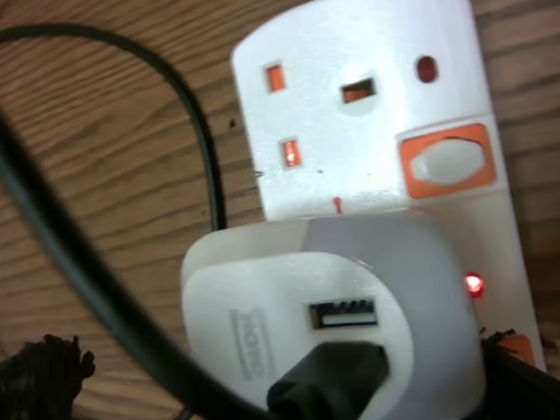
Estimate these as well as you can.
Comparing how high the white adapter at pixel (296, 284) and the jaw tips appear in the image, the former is higher.
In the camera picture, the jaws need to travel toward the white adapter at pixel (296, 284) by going up.
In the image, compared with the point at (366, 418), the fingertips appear higher.
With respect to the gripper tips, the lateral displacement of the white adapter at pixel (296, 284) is 0.5 cm right.
